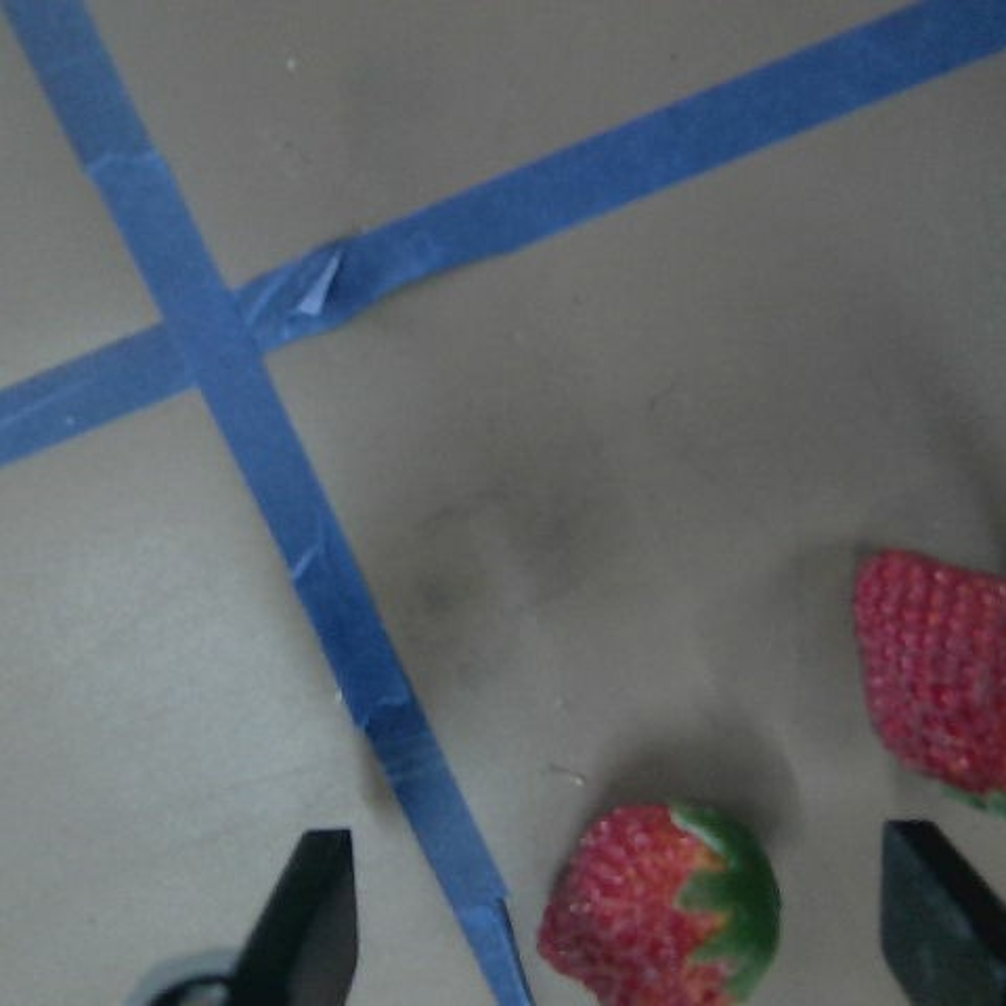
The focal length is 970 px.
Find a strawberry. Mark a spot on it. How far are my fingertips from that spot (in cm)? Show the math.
Where the fingertips would meet: at (613, 857), depth ~ 16.0 cm
Strawberry: at (659, 916), depth ~ 14.0 cm
Ahead = object depth - fingertip depth = 14.0 - 16.0 = -2.0 cm
Right of the fingertips ~ 0.5 cm
Down from the fingertips ~ 0.1 cm
Total distance = sqrt(ahead**2 + right**2 + down**2) = sqrt((-2.0)**2 + 0.5**2 + 0.1**2) = 2.1 cm
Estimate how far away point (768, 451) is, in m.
0.145
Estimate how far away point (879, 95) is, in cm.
13.2
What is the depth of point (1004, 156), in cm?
13.4
